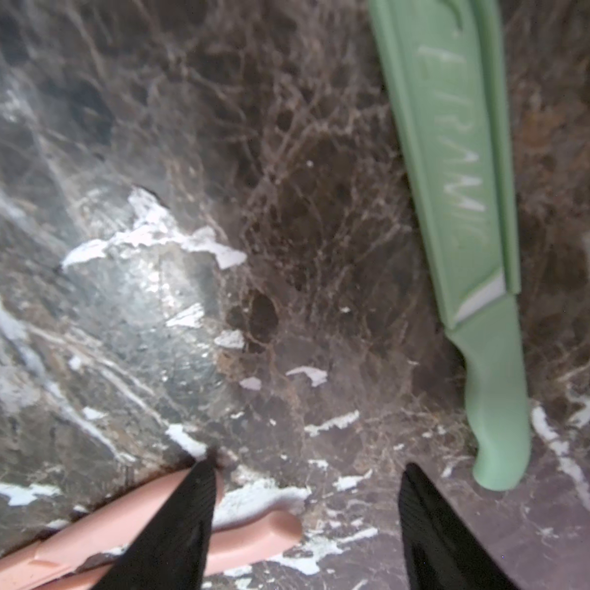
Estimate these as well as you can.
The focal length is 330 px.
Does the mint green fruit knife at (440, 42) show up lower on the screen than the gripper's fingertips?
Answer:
no
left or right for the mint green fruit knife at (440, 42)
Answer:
right
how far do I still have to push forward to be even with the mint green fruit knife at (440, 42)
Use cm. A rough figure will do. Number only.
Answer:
1
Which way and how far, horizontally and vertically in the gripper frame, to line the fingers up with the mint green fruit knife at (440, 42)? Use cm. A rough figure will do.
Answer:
2 right, then 10 up
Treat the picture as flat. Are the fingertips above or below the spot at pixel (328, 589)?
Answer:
above
